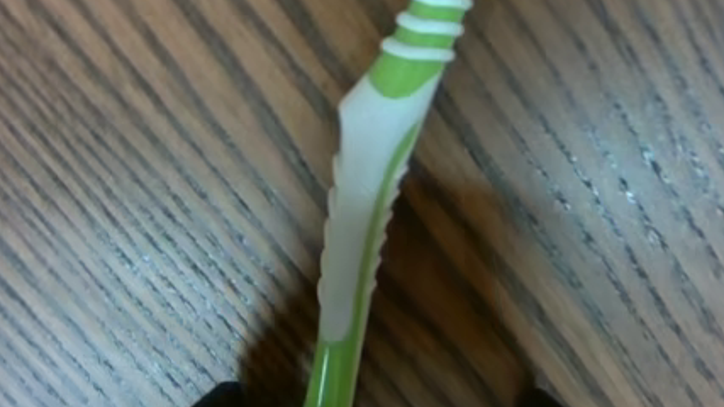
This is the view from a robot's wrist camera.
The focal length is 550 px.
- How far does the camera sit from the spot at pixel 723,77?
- Its depth is about 7.9 cm.
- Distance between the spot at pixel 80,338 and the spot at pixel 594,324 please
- It comes to 9.1 cm.
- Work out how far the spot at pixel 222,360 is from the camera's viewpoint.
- It's about 9.9 cm away.
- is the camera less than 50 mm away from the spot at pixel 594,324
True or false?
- false
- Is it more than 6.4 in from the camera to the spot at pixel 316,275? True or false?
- false
